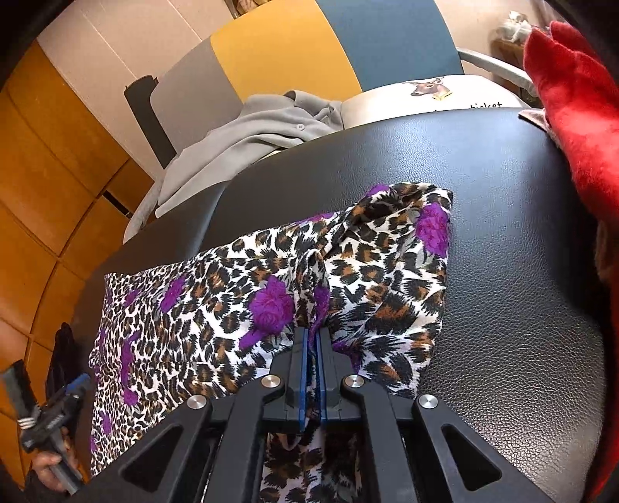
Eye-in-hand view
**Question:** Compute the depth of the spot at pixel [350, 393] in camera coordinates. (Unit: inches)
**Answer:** The spot at pixel [350, 393] sits 3 inches from the camera.

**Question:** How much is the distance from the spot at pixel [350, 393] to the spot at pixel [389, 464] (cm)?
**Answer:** distance from the spot at pixel [350, 393] to the spot at pixel [389, 464] is roughly 3 centimetres

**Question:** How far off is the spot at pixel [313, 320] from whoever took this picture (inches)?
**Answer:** The distance between the lens and the spot at pixel [313, 320] is 5 inches.

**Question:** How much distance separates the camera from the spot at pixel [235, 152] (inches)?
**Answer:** From the viewpoint of this photo, the spot at pixel [235, 152] is 21 inches away.

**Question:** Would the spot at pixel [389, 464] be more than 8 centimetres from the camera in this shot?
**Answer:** nope

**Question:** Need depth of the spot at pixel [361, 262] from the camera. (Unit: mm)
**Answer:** The spot at pixel [361, 262] has a depth from the camera of 137 millimetres.

